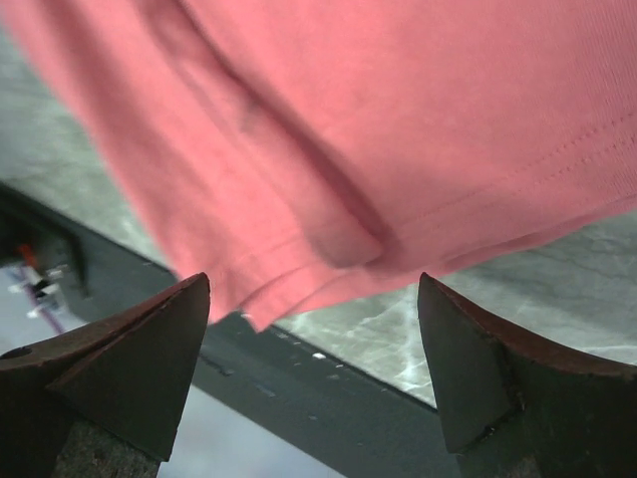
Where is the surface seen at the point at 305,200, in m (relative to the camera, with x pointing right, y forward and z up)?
(-0.005, 0.162, 0.016)

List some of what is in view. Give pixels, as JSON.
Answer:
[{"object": "stitched hem", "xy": [328, 268]}]

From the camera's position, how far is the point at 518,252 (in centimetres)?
14.5

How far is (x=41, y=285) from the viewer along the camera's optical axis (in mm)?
377

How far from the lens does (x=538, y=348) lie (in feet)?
0.257

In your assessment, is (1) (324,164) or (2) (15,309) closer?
(1) (324,164)

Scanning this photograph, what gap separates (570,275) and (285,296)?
140 millimetres

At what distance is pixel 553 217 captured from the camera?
5.21 inches

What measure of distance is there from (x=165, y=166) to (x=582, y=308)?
19.6cm

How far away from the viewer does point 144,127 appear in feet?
0.654

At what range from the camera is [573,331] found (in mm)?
150

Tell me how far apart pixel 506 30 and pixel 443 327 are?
8.8 cm

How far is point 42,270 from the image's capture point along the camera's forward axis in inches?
13.80

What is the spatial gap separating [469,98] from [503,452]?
10.1 centimetres

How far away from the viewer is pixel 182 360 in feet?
0.398

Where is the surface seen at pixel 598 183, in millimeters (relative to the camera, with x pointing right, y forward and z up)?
(88, 121, 17)

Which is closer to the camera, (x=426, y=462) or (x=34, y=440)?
(x=34, y=440)

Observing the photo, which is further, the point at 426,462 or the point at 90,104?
the point at 426,462
